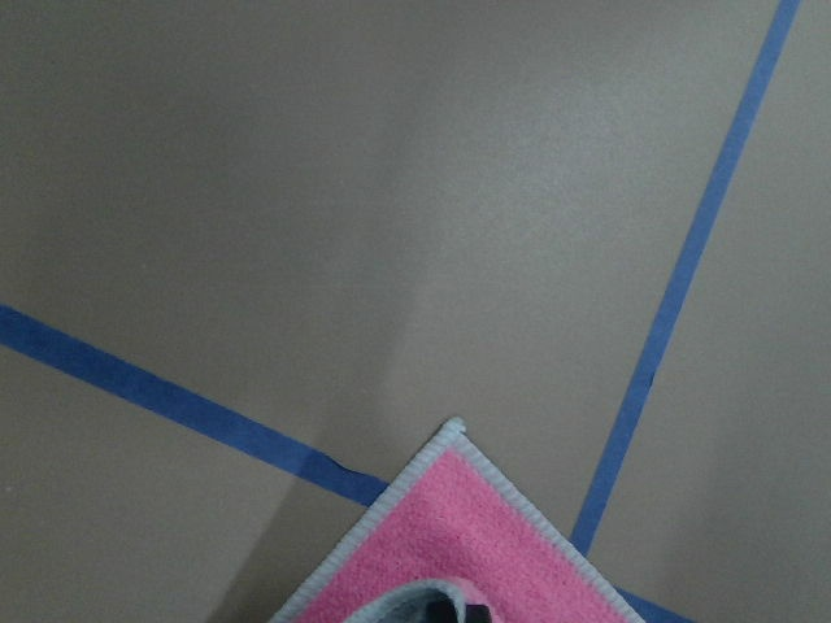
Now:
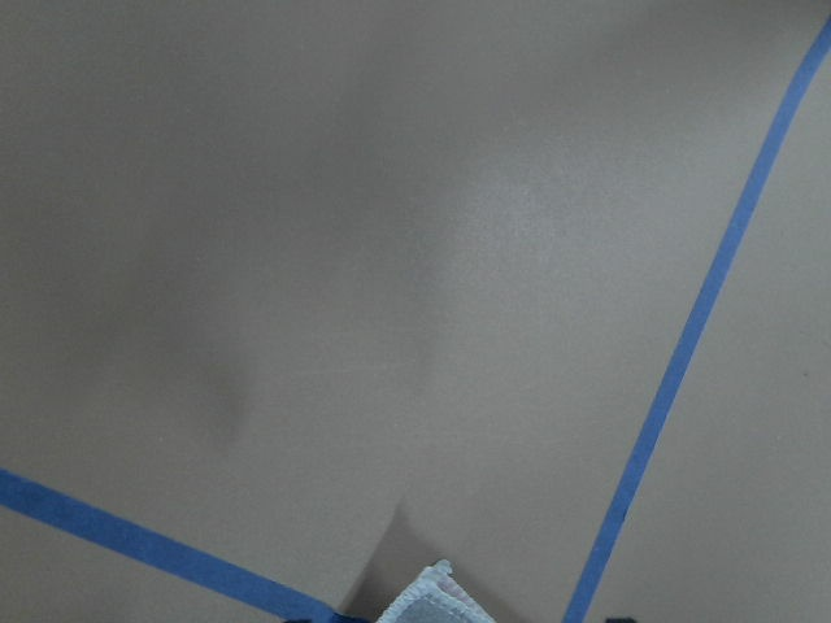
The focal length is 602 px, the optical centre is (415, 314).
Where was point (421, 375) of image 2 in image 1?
[427, 216]
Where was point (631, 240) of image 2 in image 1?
[648, 84]
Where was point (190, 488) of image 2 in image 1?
[180, 325]
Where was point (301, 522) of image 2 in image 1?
[303, 368]
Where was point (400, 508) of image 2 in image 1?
[409, 358]
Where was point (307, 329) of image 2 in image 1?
[301, 160]
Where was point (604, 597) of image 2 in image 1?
[633, 465]
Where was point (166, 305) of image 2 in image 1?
[147, 126]
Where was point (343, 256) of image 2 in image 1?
[337, 83]
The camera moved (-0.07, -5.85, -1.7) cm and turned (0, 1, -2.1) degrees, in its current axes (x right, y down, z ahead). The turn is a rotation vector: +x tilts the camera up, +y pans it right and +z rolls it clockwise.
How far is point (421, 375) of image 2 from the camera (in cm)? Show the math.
In image 1: (427, 216)
Lens distortion: small
Without the rotation = (427, 216) rotated by (0, -1, 2.1) degrees = (420, 216)
Disparity in y = 216 - 375 = -159 px
Pixels from centre = 216 - 314 = -98 px
Depth = (focal length × move down - pixels from centre × move ahead) / disparity = (602 × (-5.85) - (-98) × (-1.7)) / (-159) = (-3521.7 - 166.6) / (-159) = -3688.3 / (-159) = 23.2 cm
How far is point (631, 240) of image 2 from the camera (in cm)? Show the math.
In image 1: (648, 84)
Lens distortion: small
Without the rotation = (648, 84) rotated by (0, -1, 2.1) degrees = (644, 94)
Disparity in y = 94 - 240 = -146 px
Pixels from centre = 94 - 314 = -220 px
Depth = (focal length × move down - pixels from centre × move ahead) / disparity = (602 × (-5.85) - (-220) × (-1.7)) / (-146) = (-3521.7 - 374) / (-146) = -3895.7 / (-146) = 26.7 cm
